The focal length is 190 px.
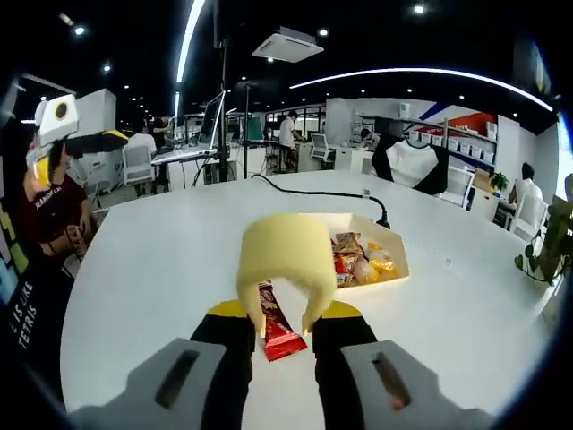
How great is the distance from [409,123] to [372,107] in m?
1.256

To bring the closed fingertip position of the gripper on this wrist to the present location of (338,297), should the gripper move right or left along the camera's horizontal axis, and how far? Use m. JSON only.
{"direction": "right", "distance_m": 0.048}

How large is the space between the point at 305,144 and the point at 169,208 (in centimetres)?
388.5

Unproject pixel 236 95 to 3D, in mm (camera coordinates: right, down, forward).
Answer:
(-557, -1390, 1854)

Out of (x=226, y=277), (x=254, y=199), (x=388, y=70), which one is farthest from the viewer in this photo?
(x=388, y=70)

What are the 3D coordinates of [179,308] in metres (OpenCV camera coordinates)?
(-0.119, 0.108, 0.170)

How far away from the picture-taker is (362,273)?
20.7cm

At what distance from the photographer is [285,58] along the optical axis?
2582mm

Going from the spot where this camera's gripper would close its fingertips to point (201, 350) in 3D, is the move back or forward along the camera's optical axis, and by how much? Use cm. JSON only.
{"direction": "back", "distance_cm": 7.7}

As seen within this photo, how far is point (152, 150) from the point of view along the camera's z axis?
6.576ft

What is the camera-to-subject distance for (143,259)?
23.6 cm

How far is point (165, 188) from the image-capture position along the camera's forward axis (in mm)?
2431

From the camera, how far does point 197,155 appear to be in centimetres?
62.5

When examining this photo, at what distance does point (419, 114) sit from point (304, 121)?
3.439m

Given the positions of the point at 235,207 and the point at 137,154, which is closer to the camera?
the point at 235,207

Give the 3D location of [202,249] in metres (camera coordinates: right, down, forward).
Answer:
(-0.132, 0.059, 0.283)

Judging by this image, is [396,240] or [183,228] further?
[183,228]

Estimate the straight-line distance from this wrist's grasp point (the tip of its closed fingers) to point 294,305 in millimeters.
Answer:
82

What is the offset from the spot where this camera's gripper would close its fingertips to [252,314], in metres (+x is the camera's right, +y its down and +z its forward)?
(-0.025, -0.010, -0.053)

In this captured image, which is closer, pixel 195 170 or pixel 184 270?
pixel 184 270

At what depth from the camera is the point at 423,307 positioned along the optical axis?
0.554 feet

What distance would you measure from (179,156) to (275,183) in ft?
1.258

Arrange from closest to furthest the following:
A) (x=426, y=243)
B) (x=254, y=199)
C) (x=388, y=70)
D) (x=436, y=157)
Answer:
(x=426, y=243), (x=254, y=199), (x=436, y=157), (x=388, y=70)

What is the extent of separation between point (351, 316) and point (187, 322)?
167 millimetres

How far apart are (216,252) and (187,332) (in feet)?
0.487

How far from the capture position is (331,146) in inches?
137.92

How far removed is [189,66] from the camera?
2.768 meters
